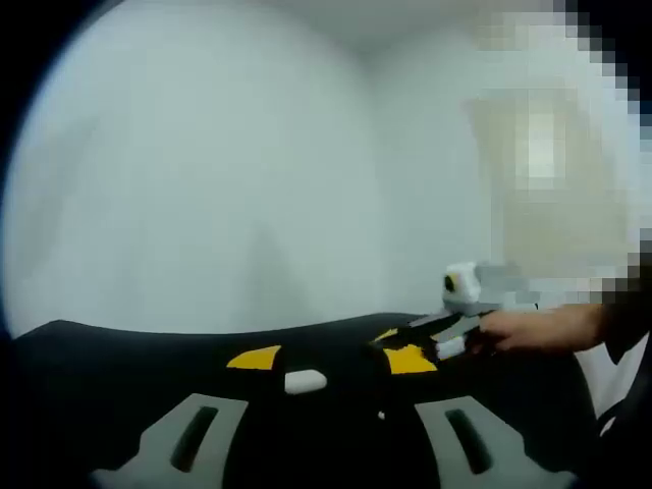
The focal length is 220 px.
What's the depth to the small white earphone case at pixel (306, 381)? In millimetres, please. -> About 233mm.
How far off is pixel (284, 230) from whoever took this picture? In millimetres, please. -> About 629mm.
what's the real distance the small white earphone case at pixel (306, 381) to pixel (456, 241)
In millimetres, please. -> About 748mm.
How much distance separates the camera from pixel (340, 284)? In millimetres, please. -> About 762mm.
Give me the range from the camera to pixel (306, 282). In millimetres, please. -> About 666mm.
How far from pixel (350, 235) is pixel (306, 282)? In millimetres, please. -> About 261mm.
